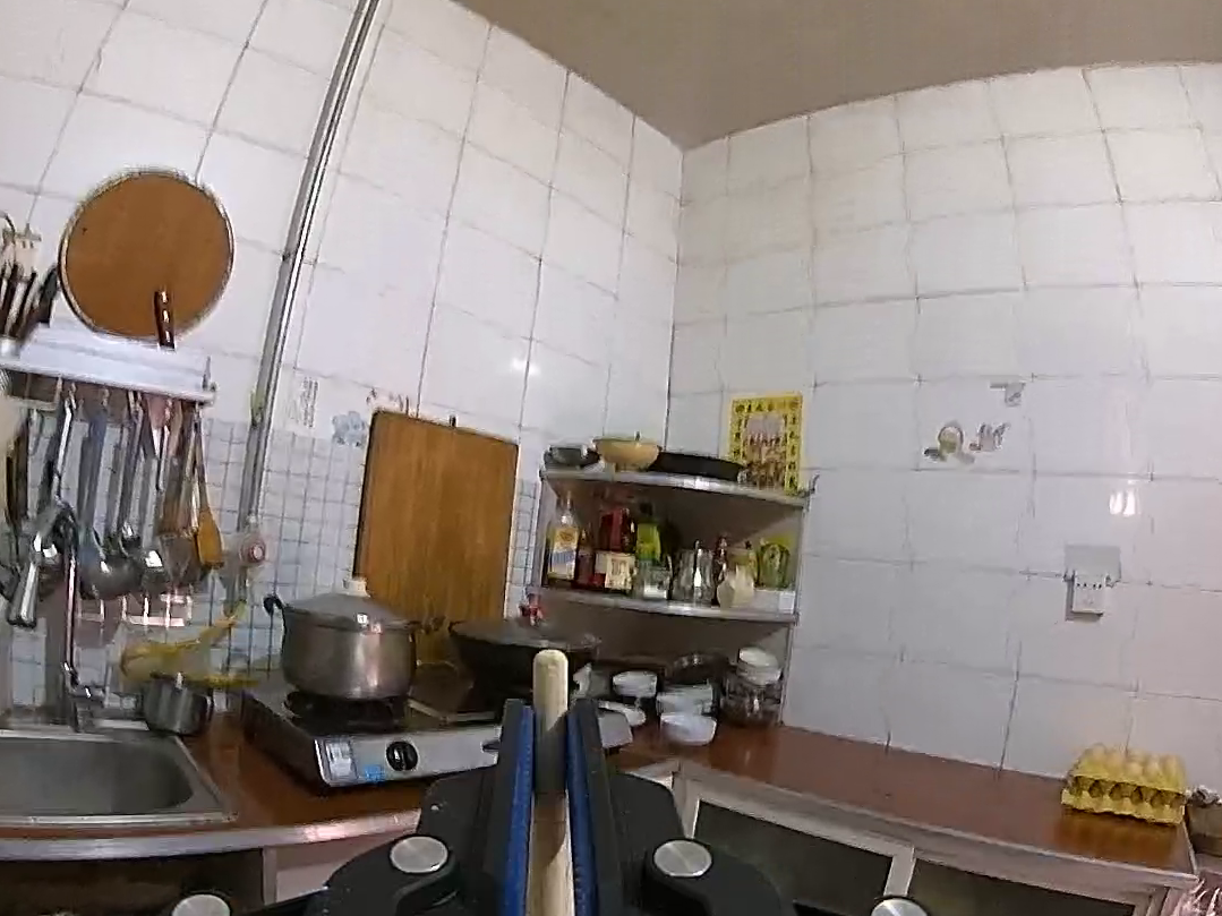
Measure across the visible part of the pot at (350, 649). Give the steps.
Real size ~ 18.8 cm
Opposite edges: (335, 592), (357, 700)
Size in the image = sqrt((357 - 335)**2 + (700 - 592)**2) = 110 px
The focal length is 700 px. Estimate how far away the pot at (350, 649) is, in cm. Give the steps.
Distance = focal length * real size / size in the image = 700 * 18.8 / 110 = 119.6 cm
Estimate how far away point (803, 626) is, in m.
1.882
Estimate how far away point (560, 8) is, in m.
1.592
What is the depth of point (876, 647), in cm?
172.3
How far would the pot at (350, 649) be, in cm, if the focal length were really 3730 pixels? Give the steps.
Distance = focal length * real size / size in the image = 3730 * 18.8 / 110 = 637.5 cm
